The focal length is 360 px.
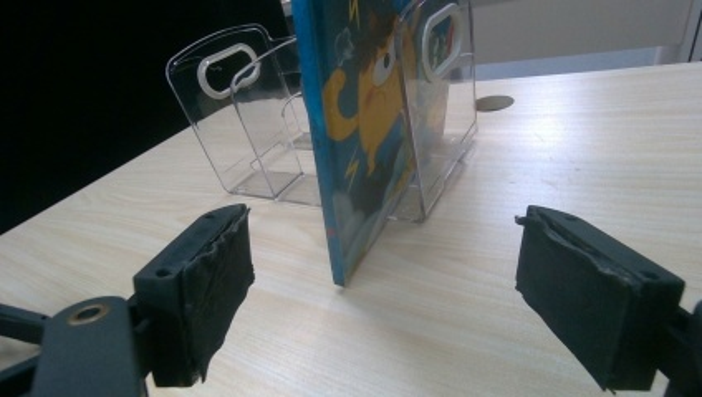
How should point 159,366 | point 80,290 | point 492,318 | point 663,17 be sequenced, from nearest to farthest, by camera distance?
point 159,366
point 492,318
point 80,290
point 663,17

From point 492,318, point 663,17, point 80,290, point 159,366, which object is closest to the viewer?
point 159,366

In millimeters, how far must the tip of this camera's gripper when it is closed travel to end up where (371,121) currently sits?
110

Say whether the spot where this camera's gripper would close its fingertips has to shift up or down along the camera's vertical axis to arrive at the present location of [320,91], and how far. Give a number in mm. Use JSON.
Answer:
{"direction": "up", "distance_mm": 54}

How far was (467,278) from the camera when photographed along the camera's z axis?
22.3 cm

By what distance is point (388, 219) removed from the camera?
28.8cm

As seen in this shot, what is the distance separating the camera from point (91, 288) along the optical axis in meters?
0.32

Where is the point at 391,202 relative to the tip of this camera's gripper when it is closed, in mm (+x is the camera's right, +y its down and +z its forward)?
(23, -3, 169)

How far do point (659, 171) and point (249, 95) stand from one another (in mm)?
328

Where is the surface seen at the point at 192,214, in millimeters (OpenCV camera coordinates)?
(-168, 17, 382)

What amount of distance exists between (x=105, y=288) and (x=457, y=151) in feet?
1.10

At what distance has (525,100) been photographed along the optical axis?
410mm

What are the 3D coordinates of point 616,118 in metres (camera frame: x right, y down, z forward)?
(0.249, -0.075, 0.333)

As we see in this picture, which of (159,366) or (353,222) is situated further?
(353,222)

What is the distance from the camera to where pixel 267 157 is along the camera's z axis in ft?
1.16

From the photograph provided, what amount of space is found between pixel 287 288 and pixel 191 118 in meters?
0.20

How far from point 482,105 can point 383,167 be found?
0.793 ft

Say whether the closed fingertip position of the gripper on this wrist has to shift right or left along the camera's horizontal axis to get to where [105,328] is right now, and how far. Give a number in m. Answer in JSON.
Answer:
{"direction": "left", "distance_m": 0.049}

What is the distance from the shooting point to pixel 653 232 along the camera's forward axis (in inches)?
8.56

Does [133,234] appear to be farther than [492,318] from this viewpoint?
Yes

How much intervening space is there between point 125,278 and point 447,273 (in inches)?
10.86

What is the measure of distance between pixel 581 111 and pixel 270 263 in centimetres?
33.4

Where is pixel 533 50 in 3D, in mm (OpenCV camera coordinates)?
(709, -571, 1380)

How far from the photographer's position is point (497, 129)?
0.37m

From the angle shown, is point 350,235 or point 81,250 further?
point 81,250

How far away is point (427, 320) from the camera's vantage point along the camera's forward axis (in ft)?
0.68

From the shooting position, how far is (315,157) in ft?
0.60
